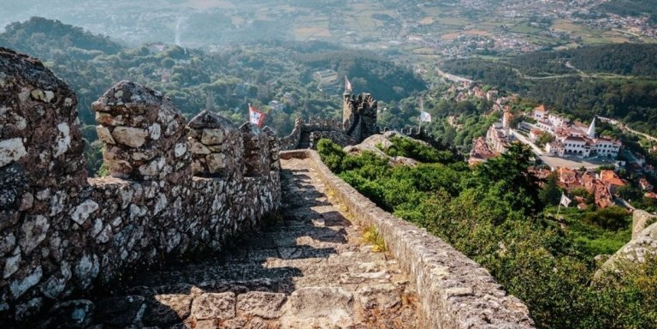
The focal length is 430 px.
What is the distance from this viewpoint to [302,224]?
6.84 meters

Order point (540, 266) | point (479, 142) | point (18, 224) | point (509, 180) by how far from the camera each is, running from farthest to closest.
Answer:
point (479, 142), point (509, 180), point (540, 266), point (18, 224)

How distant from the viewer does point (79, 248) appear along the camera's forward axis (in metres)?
2.83

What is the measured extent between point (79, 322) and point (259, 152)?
14.6ft

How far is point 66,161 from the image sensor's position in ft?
9.05

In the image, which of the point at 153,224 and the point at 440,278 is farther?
the point at 153,224

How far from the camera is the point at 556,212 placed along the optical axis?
30.0 m

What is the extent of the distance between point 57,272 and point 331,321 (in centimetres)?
172

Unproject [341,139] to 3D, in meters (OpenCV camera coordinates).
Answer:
(0.90, -1.71, 29.19)

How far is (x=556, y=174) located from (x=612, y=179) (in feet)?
21.2

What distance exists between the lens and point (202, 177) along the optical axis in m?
4.74

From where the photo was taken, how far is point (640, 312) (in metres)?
4.95

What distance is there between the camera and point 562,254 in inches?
337

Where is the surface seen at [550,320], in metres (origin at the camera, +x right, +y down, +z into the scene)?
(2.26, 1.58, 4.39)

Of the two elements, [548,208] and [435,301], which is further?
[548,208]

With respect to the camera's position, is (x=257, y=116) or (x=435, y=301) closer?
(x=435, y=301)

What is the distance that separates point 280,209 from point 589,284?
5.12 meters

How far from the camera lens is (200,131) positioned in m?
4.76

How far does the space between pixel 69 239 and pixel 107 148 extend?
92 cm

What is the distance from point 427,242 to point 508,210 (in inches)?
350

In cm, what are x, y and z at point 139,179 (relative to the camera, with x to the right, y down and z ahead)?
(-154, 12, 351)

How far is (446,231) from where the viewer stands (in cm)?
634

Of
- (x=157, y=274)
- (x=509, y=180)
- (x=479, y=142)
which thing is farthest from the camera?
(x=479, y=142)
